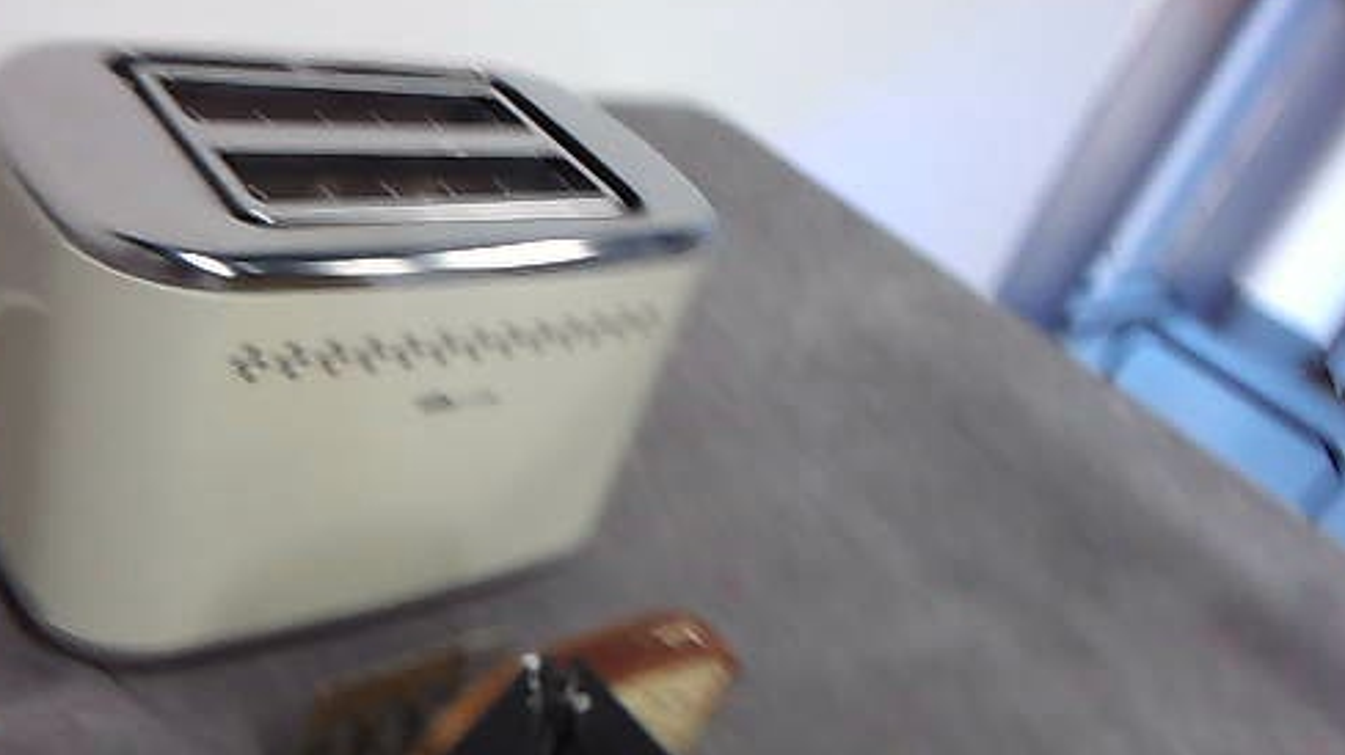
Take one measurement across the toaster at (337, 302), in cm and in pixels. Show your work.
Real span ≈ 21.3 cm
Edges: (321, 617), (350, 64)
Apparent span = sqrt((350 - 321)^2 + (617 - 64)^2) = 554 px
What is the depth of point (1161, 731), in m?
0.604
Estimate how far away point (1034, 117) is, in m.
1.454
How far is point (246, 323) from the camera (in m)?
0.359
